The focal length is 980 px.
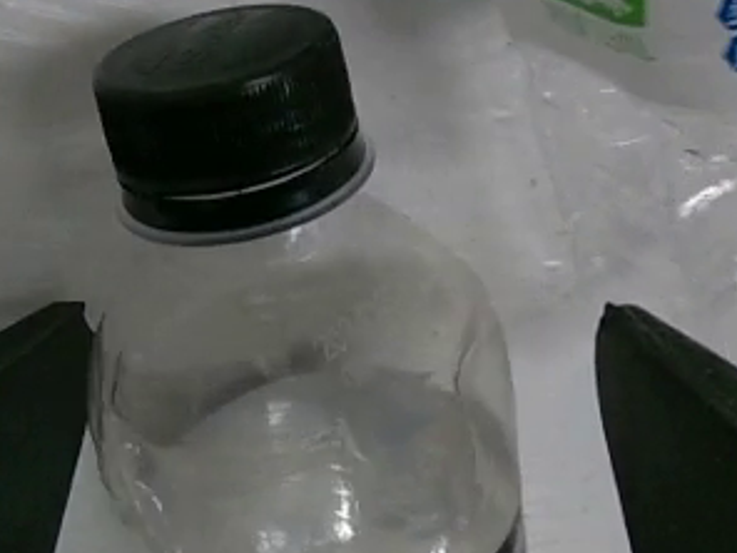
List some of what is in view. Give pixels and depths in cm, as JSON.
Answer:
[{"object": "black-capped bottle", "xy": [322, 551], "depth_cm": 12.0}]

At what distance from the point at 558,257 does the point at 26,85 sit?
0.10 metres

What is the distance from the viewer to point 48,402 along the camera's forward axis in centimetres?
13.5

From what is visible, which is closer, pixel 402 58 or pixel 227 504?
pixel 227 504

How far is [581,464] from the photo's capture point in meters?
0.22

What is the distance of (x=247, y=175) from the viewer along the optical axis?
11.0 centimetres

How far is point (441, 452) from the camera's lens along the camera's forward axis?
123 millimetres

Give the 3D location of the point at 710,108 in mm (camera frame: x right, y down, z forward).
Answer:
(41, -20, 115)

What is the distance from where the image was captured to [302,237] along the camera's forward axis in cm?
12.0

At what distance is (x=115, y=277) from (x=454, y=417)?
0.06 metres

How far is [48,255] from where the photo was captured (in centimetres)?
14.5

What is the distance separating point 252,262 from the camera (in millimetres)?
119

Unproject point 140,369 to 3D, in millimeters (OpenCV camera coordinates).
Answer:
(-29, 12, 123)

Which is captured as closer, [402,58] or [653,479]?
[653,479]

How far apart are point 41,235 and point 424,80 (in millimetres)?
66

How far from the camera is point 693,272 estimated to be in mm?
211

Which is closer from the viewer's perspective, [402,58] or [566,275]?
[402,58]

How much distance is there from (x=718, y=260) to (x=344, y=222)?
0.395 ft
